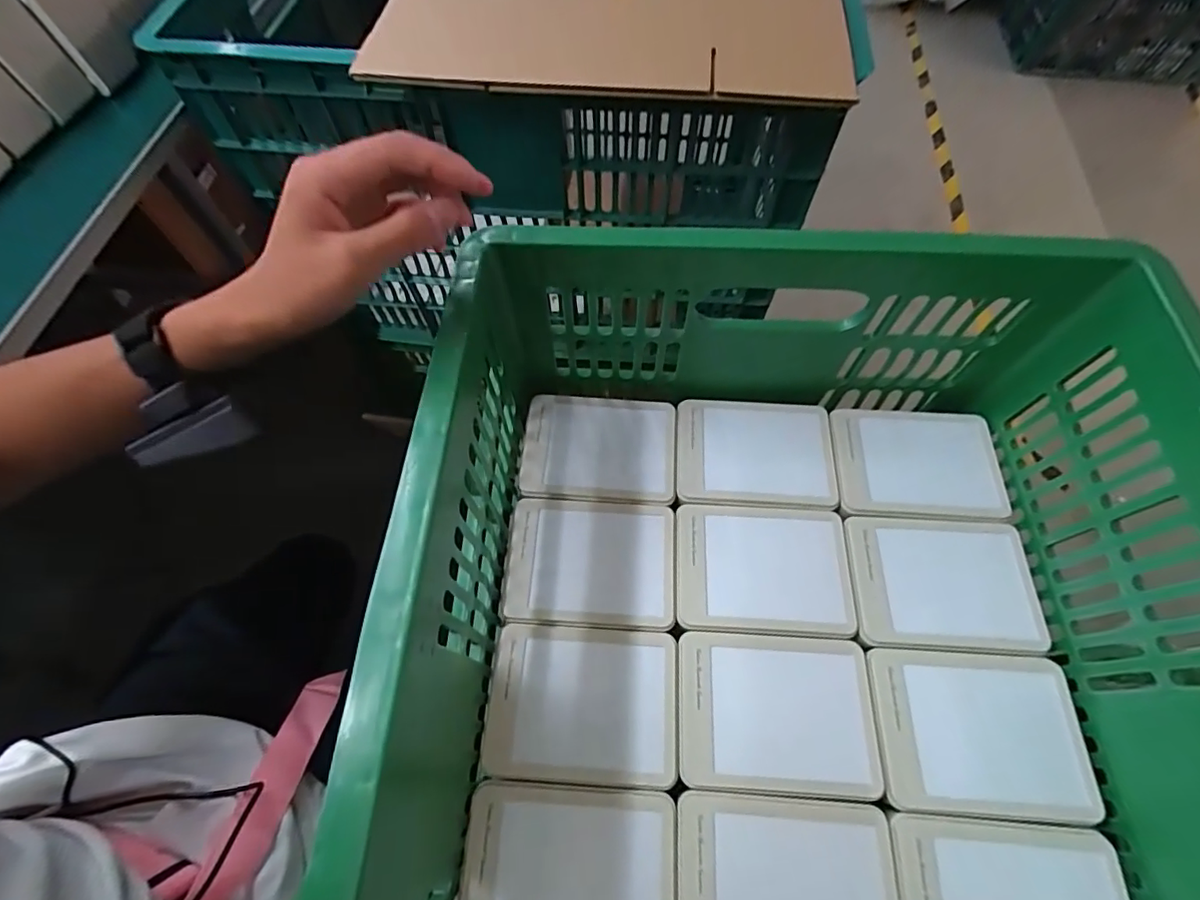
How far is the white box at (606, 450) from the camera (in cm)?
48.7
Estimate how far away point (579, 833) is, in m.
0.341
